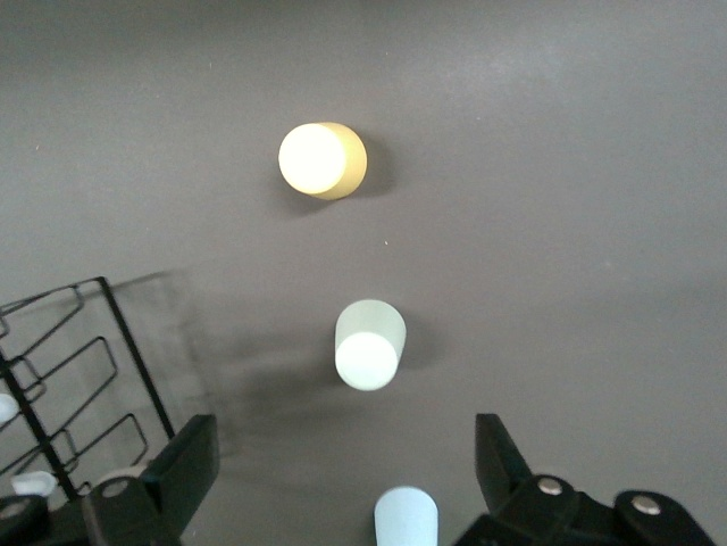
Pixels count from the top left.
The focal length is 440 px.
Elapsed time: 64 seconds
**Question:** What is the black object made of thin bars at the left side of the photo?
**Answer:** It looks like a black wire rack.

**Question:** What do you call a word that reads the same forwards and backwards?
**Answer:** It is called a palindrome.

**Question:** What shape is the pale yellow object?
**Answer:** It is round, like a short cylinder.

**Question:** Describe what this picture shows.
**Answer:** Seen from above, a few pale yellow, green and blue objects stand on a plain grey surface, with a black wire frame at the left and dark gripper fingers along the bottom edge.

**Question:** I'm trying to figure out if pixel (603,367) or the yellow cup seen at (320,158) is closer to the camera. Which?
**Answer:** the yellow cup seen at (320,158)

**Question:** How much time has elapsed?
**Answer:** 64 seconds have elapsed.

